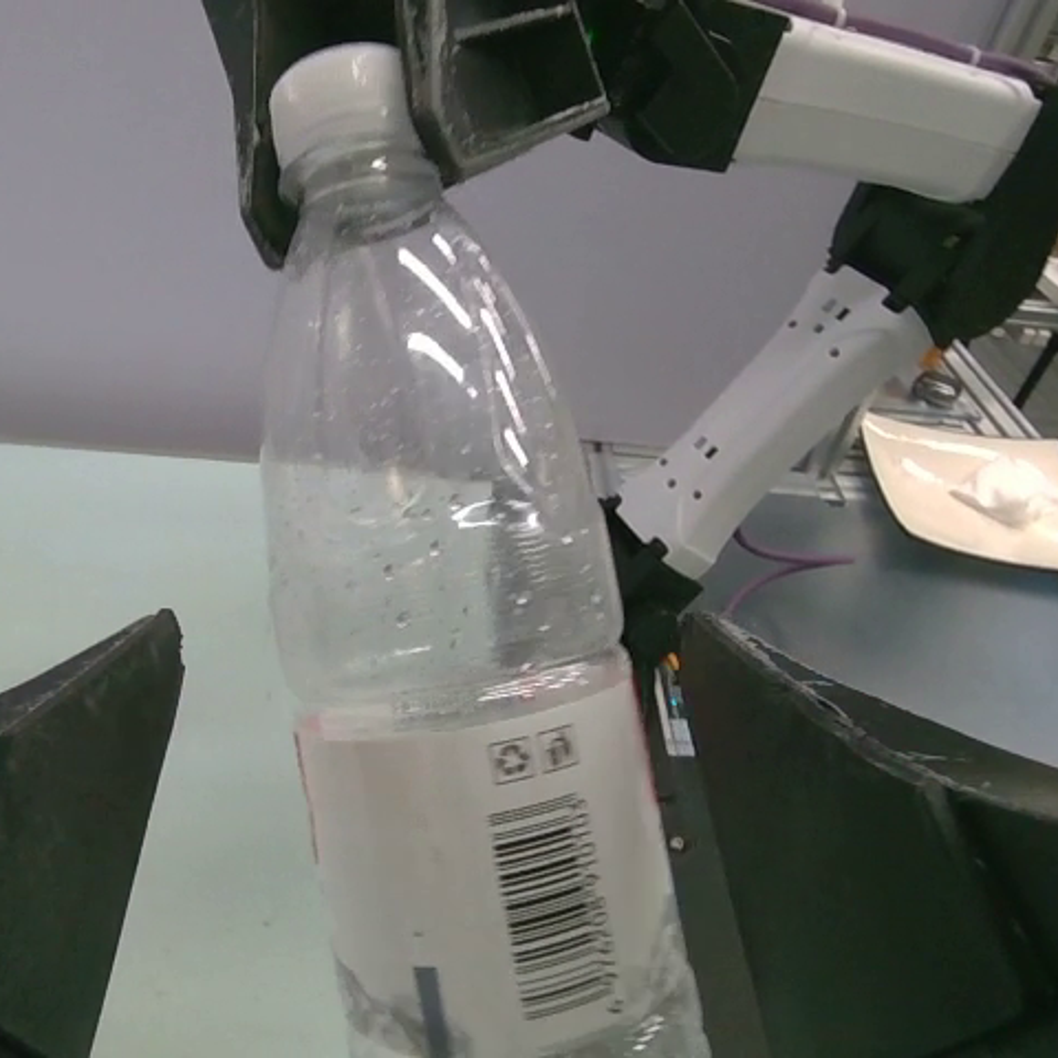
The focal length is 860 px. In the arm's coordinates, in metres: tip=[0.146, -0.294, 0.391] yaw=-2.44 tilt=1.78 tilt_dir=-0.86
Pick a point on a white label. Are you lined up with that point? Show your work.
White label: at (497, 869)
Where the gripper would land, going straight down: (426, 637)
Offset right in the image ≈ 0.012 m
Offset up in the image ≈ -0.034 m
Image right, in the arm's axes = (cos(yaw), sin(yaw)) = (cos(-2.44), sin(-2.44)) = (-0.764, -0.645)
Image up, in the arm's axes = (-sin(yaw), cos(yaw)) = (0.645, -0.764)
Move = offset right × image right + offset up × image up = 0.012 × (-0.764, -0.645) + (-0.034) × (0.645, -0.764) = (-0.031, 0.018) m
Target = tip + move = (0.146, -0.294) + (-0.031, 0.018) = (0.115, -0.276) m
Distance to move = √((-0.031)² + 0.018²) = 0.036 m
Lined up (within 0.02 m)? 0.036 ≥ 0.02, so no
